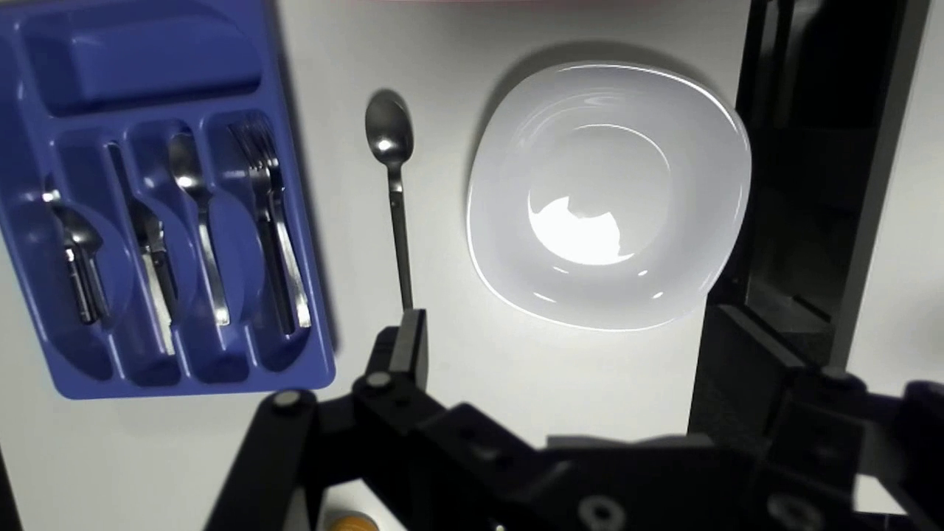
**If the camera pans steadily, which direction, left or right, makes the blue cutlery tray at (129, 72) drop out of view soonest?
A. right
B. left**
A.

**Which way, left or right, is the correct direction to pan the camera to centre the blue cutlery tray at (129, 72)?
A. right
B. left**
B.

